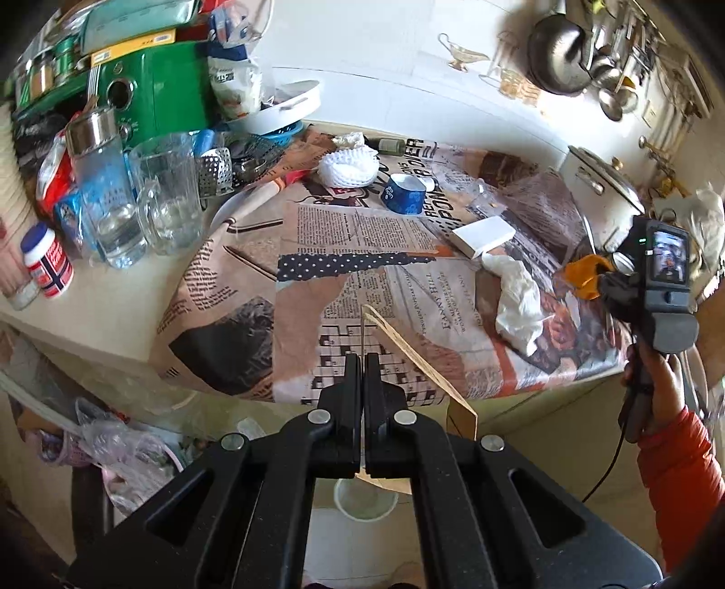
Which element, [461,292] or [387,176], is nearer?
[461,292]

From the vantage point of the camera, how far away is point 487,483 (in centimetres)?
5.3

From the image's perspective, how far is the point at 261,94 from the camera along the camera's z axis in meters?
0.349

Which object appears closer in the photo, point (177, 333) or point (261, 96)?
point (177, 333)

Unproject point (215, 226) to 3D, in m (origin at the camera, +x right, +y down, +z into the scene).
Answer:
(-0.174, -0.077, 0.288)

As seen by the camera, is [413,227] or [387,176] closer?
[413,227]

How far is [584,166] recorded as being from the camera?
1.341 feet

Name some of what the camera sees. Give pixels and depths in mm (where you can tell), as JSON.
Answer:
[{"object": "white cup", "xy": [366, 501], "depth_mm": 680}, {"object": "brown paper bag", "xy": [422, 358]}, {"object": "foam fruit net", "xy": [347, 166]}, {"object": "bench", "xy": [118, 317]}]

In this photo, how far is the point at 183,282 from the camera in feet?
0.736

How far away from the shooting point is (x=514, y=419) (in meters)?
0.574

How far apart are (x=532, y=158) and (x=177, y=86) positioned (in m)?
0.813

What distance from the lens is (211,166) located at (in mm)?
276

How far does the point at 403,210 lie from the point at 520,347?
0.254 m

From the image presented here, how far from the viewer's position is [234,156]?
325mm

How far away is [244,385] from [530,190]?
0.641 m

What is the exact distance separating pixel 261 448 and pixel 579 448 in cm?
87.4

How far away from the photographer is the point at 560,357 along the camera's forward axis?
293mm

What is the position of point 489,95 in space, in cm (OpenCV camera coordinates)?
(29.2, -45.5, 47.9)
